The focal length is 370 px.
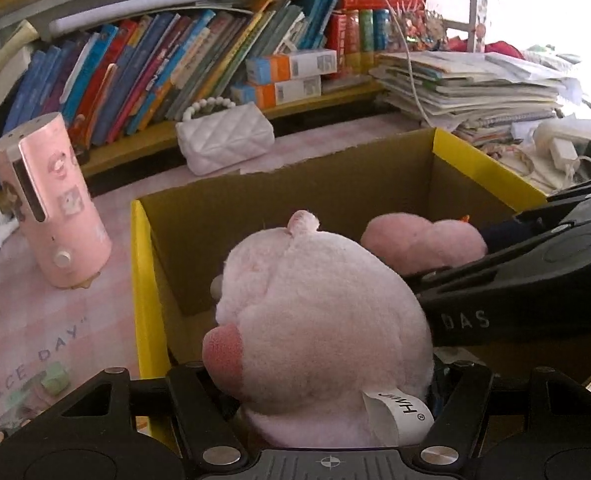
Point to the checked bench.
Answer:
(7, 311)

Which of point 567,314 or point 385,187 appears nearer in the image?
point 567,314

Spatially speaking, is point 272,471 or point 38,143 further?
point 38,143

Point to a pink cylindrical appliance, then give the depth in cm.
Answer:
[50,202], 28.4 cm

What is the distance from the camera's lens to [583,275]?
0.221ft

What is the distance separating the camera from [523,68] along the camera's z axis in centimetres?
44.2

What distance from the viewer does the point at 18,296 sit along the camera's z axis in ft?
1.094

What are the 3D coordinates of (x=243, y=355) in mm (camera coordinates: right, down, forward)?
(-14, 30, 93)

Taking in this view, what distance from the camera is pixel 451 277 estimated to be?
4.69 inches

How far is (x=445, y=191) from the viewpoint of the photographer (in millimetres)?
285

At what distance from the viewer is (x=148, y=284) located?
0.176 meters

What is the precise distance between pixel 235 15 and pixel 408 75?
0.295m

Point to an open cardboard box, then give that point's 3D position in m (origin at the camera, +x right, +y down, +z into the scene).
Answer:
(142,272), at (-0.077, 0.015, 0.174)

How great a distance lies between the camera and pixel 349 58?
0.646 m

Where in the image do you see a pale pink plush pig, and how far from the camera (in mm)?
(326,311), 99 mm

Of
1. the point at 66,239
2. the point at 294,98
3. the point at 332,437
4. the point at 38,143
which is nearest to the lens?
the point at 332,437

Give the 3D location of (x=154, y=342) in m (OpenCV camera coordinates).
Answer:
(-0.061, 0.043, 0.147)

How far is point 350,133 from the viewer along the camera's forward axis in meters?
0.571

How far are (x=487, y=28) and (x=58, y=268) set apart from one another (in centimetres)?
85.5

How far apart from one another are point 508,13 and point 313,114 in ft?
3.275

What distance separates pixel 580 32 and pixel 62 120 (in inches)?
78.78
